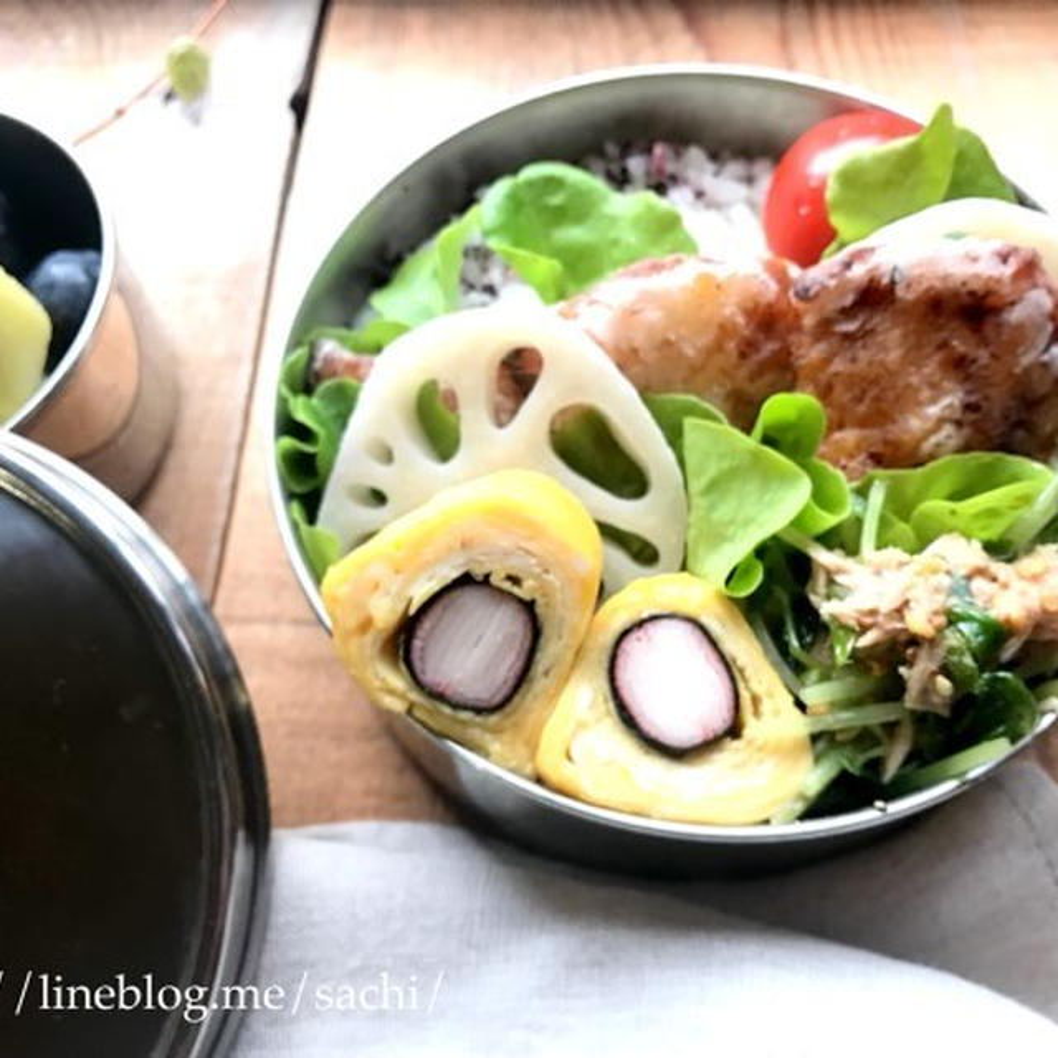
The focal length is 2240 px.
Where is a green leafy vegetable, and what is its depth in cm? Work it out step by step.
Pixel: (576, 228)
Edges: (483, 219), (691, 238)
Apparent size = sqrt((691 - 483)**2 + (238 - 219)**2) = 209 px
True size ~ 3.5 cm
Depth = focal length * true size / apparent size = 2240 * 3.5 / 209 = 37.5 cm
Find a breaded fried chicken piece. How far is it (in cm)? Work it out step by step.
Pixel: (695, 329)
Edges: (562, 303), (789, 349)
Apparent size = sqrt((789 - 562)**2 + (349 - 303)**2) = 232 px
True size ~ 3.5 cm
Depth = focal length * true size / apparent size = 2240 * 3.5 / 232 = 33.8 cm
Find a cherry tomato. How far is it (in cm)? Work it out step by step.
Pixel: (810, 176)
Edges: (771, 248), (868, 111)
Apparent size = sqrt((868 - 771)**2 + (248 - 111)**2) = 168 px
True size ~ 2.8 cm
Depth = focal length * true size / apparent size = 2240 * 2.8 / 168 = 37.3 cm
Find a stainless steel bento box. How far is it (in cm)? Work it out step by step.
Pixel: (402, 230)
Edges: (561, 85), (640, 872)
Apparent size = sqrt((640 - 561)**2 + (872 - 85)**2) = 791 px
True size ~ 13.7 cm
Depth = focal length * true size / apparent size = 2240 * 13.7 / 791 = 38.8 cm
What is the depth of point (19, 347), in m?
0.355
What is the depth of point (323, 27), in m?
0.446
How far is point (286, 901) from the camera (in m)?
0.337
